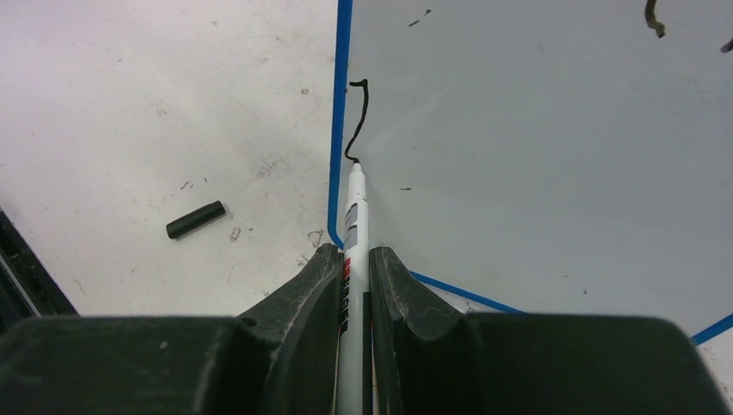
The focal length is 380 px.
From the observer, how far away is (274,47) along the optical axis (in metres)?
0.363

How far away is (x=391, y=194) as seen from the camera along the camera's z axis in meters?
0.201

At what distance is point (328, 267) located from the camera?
0.112 metres

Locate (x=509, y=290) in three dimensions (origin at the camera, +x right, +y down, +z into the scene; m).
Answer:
(0.086, 0.049, 0.220)

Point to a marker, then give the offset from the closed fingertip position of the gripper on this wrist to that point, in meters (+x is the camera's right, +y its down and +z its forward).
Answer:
[353, 207], offset (-0.001, -0.018, 0.012)

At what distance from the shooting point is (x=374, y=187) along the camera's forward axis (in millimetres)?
202

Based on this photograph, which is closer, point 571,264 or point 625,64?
point 625,64

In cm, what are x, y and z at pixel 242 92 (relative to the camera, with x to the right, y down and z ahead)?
(-10.9, -10.4, 33.8)

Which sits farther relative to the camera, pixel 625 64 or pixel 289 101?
pixel 289 101

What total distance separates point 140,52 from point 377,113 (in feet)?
1.031

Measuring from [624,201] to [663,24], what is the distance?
0.071 m

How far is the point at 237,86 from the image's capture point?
34.1 cm

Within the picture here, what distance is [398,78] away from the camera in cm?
15.6

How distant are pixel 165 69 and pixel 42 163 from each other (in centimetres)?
13.0

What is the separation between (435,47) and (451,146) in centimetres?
4.4

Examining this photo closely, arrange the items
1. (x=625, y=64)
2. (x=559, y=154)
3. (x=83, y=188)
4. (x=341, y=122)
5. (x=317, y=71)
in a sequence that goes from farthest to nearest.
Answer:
(x=317, y=71) > (x=83, y=188) > (x=341, y=122) > (x=559, y=154) > (x=625, y=64)

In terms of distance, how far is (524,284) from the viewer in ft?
0.693

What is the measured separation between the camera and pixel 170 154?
0.307m
